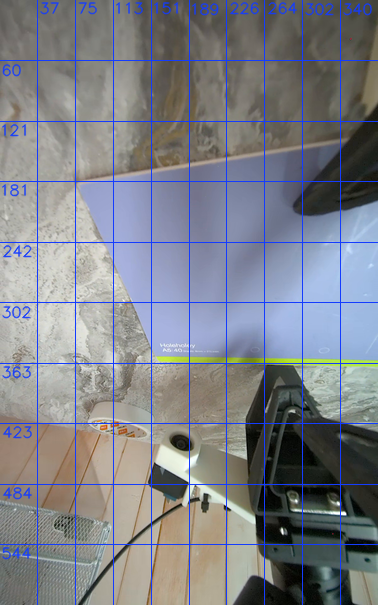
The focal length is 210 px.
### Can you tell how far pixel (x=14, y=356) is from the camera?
26 centimeters.

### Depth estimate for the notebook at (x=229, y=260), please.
13 centimeters.

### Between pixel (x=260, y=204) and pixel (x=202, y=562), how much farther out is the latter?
31 centimeters.

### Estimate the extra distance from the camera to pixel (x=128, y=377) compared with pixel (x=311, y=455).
12 centimeters.

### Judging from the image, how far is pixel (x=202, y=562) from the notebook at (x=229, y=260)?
60 centimeters.

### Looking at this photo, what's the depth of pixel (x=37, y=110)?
9 centimeters.

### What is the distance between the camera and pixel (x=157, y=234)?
12 centimeters.

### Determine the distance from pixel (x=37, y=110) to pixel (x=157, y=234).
7 centimeters.

